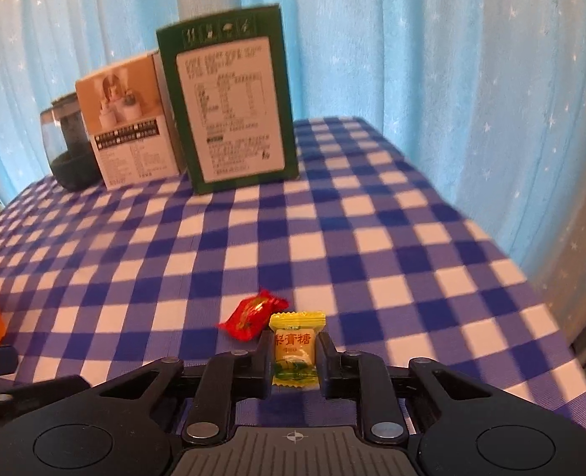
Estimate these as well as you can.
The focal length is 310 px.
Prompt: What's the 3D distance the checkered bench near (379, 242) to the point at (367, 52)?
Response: About 43.0 cm

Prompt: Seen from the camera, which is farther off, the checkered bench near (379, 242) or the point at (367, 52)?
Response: The point at (367, 52)

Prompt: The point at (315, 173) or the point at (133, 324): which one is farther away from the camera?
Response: The point at (315, 173)

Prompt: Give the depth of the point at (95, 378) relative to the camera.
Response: About 17.6 cm

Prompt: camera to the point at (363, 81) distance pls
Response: About 54.3 cm

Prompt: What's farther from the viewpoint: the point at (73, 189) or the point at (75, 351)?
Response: The point at (73, 189)

